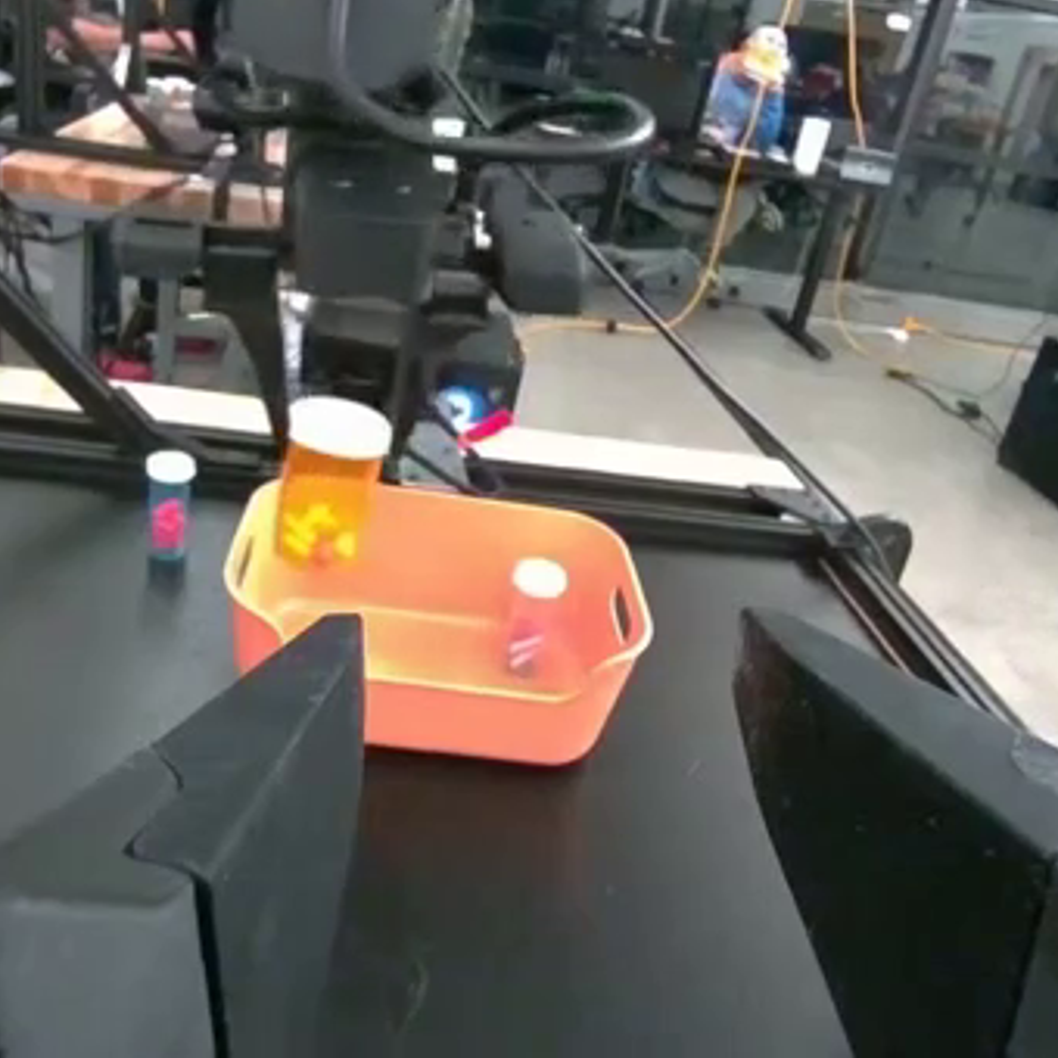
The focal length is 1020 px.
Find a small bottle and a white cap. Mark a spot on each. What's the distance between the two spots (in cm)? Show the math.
Small bottle: pixel (166, 468), depth ~ 59.3 cm
White cap: pixel (340, 430), depth ~ 42.0 cm
Difference across the image ~ 12.6 cm
Depth difference = 59.3 - 42.0 = 17.3 cm
Straight-line distance = sqrt(difference across the image**2 + depth difference**2) = sqrt(12.6**2 + 17.3**2) = 21.4 cm
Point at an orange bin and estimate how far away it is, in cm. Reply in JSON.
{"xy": [424, 586], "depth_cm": 58.2}
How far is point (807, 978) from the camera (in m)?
0.402
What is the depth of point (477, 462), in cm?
72.3
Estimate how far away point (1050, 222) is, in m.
4.664
